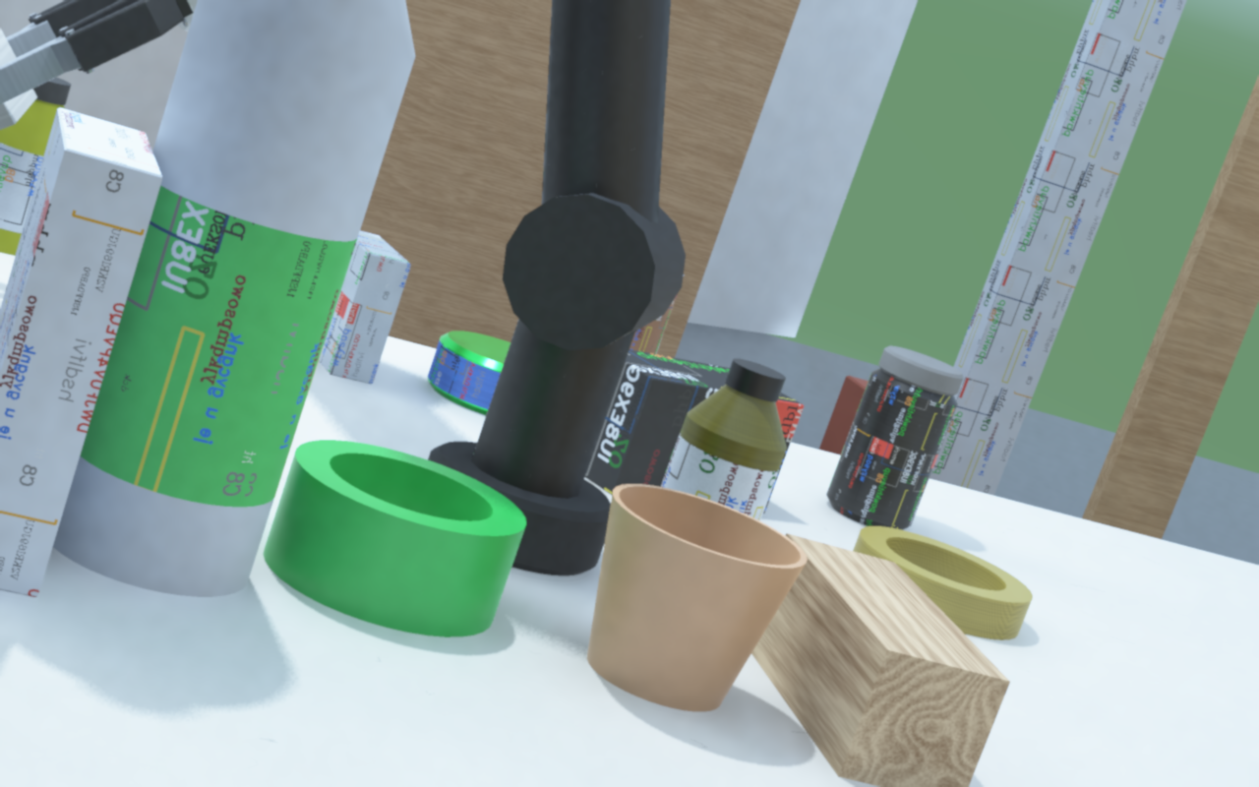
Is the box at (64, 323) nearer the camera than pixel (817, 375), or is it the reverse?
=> box at (64, 323)
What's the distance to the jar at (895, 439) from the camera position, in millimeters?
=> 1381
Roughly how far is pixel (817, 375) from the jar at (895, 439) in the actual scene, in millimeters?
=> 4537
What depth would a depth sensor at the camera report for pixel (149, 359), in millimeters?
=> 830
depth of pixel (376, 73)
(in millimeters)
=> 821
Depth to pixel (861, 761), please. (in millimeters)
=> 910
